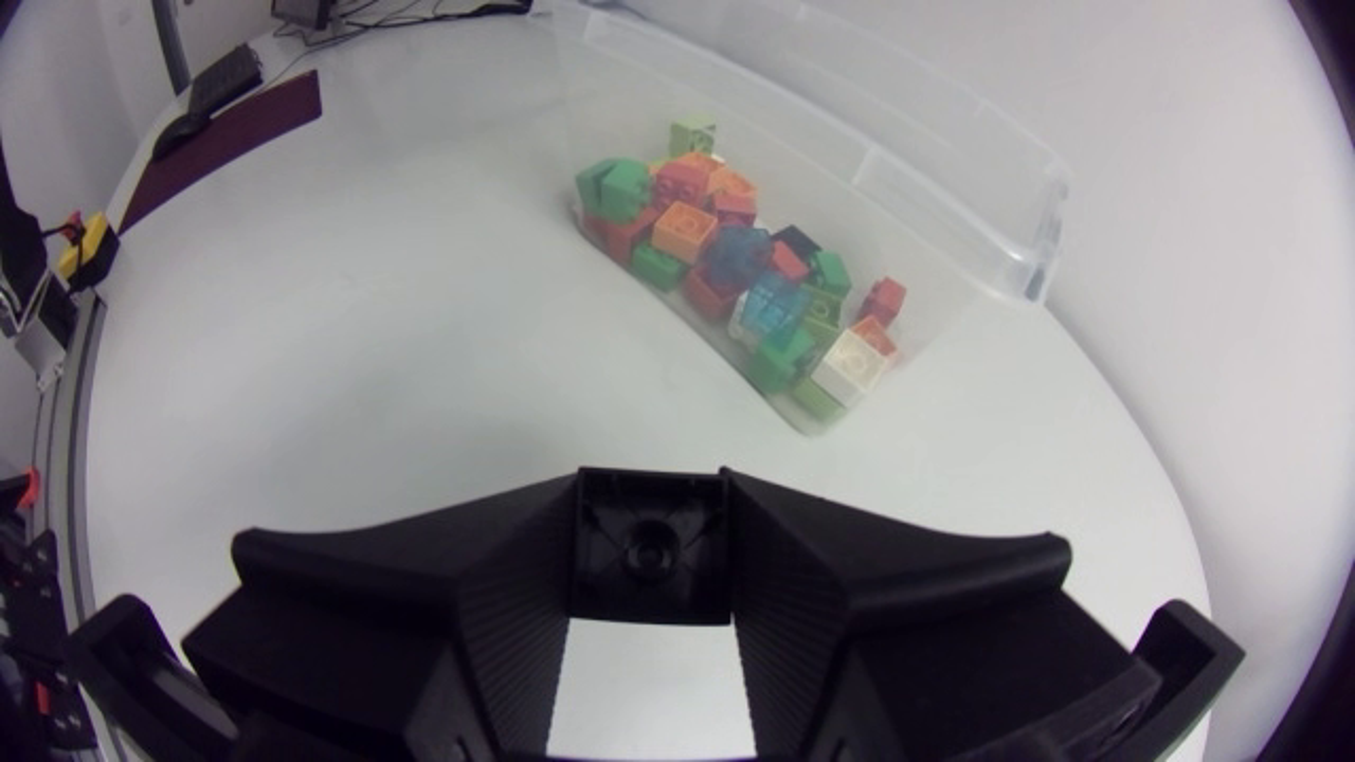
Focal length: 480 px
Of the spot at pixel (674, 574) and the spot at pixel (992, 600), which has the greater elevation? the spot at pixel (992, 600)
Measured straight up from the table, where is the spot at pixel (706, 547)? ~142 millimetres
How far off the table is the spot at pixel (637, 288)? ~0 millimetres
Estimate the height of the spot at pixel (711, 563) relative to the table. ~141 millimetres
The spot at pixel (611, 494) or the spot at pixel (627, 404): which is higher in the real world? the spot at pixel (611, 494)
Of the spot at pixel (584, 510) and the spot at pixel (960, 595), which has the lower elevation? the spot at pixel (584, 510)
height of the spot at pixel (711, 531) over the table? ~143 millimetres
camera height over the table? ~238 millimetres
